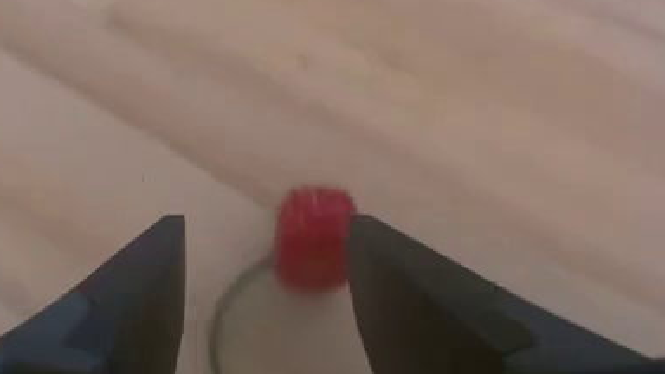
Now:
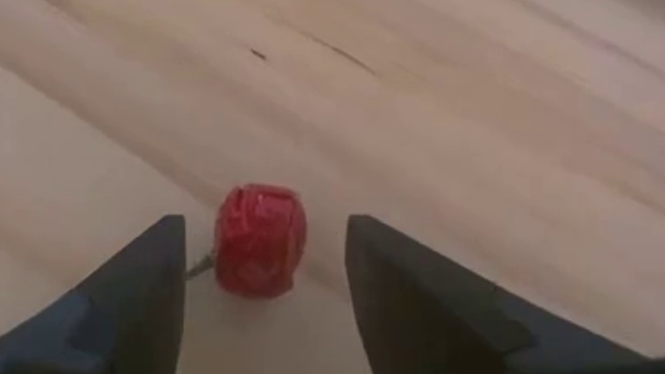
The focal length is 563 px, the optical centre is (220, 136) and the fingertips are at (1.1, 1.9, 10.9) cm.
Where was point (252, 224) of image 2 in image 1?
[307, 224]
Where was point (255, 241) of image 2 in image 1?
[311, 239]
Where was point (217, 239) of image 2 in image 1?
[275, 239]
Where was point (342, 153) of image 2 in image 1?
[390, 152]
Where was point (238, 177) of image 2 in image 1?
[291, 179]
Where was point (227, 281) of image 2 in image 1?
[285, 277]
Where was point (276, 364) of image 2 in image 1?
[334, 355]
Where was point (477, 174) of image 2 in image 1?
[525, 166]
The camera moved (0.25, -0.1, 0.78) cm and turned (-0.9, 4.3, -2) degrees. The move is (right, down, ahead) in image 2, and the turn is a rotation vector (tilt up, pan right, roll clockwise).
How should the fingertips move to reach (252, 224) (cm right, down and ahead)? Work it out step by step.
In image 1: (307, 224)
Lens distortion: small
Corrected for the turn = (307, 224) rotated by (0.9, -4.3, 2) degrees = (261, 216)
Disparity in x = 261 - 252 = 9 px, too small to triangulate
Depth by eye ≈ 11.7 cm
Right of the camera = (x - centre x) × depth / focal length = (252 - 220) × 11.7 / 563 = 0.7 cm
Down from the camera = (y - centre y) × depth / focal length = (224 - 136) × 11.7 / 563 = 1.8 cm
From the fingertips = (right, down, depth) - fingertips = (0.7, 1.8, 11.7) - (1.1, 1.9, 10.9) = (-0.4, -0.1, 0.8) cm
Is that point where the fingertips would close? maybe
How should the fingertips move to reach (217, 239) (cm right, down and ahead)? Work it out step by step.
In image 1: (275, 239)
Lens distortion: small, but the parallax is too slight for a reliable depth
Depth by eye ≈ 12.3 cm
Right of the camera = (x - centre x) × depth / focal length = (217 - 220) × 12.3 / 563 = -0.1 cm
Down from the camera = (y - centre y) × depth / focal length = (239 - 136) × 12.3 / 563 = 2.3 cm
From the fingertips = (right, down, depth) - fingertips = (-0.1, 2.3, 12.3) - (1.1, 1.9, 10.9) = (-1.2, 0.4, 1.4) cm
Is that point where the fingertips would close? maybe
